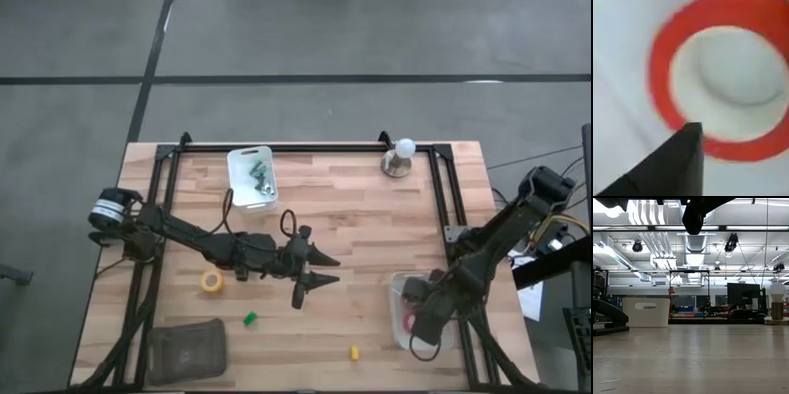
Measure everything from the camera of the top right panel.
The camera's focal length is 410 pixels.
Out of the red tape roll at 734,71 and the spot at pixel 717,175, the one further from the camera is the spot at pixel 717,175.
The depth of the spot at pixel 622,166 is 0.21 metres.
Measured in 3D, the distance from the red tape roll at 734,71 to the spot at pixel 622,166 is 0.08 metres.
